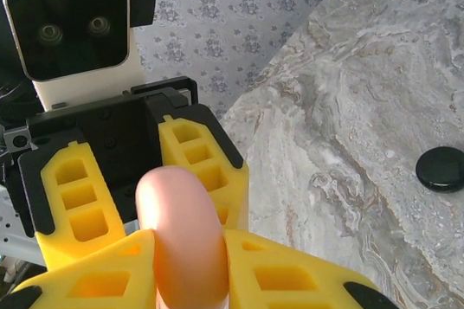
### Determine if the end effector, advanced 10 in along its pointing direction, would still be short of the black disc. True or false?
false

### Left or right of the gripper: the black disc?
right

